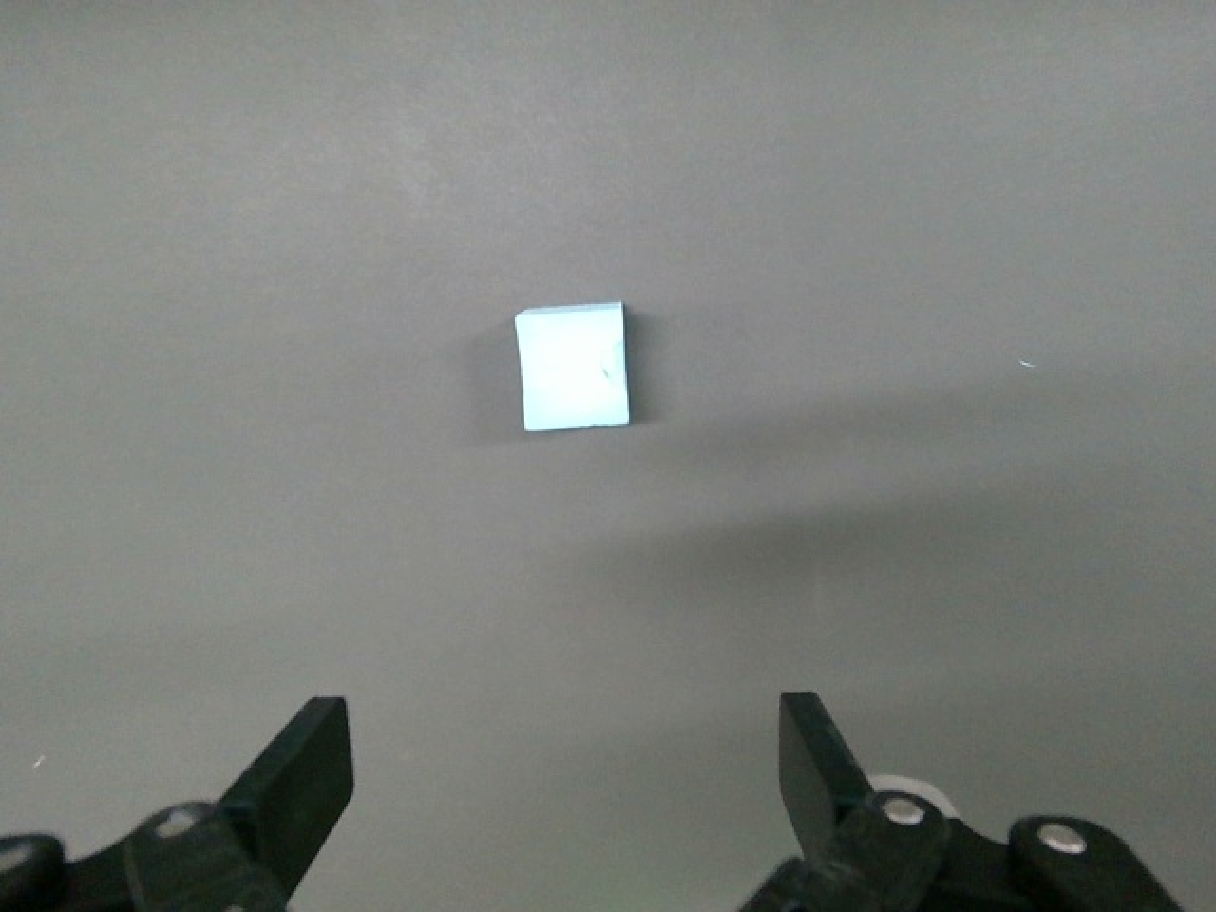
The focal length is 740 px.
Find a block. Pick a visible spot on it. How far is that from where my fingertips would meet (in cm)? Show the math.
Where the fingertips would meet: pixel (567, 742), depth ≈ 16.4 cm
Block: pixel (572, 346), depth ≈ 40.1 cm
Ahead = object depth - fingertip depth = 40.1 - 16.4 = 23.7 cm
Right of the fingertips ≈ -1.2 cm
Down from the fingertips ≈ -12.6 cm
Distance = sqrt(ahead^2 + right^2 + down^2) = sqrt(23.7^2 + (-1.2)^2 + (-12.6)^2) = 26.9 cm
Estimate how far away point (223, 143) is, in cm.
42.5
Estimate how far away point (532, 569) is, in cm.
49.0
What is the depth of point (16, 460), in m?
0.474
